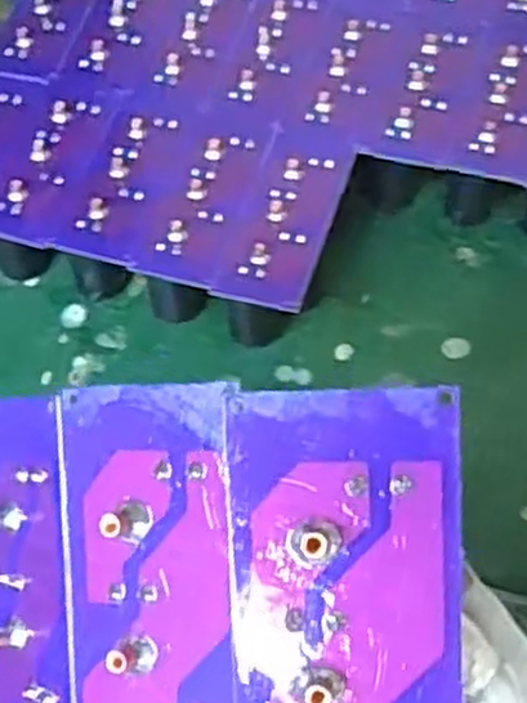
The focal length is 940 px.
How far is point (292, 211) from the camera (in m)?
0.571
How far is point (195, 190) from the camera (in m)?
0.583
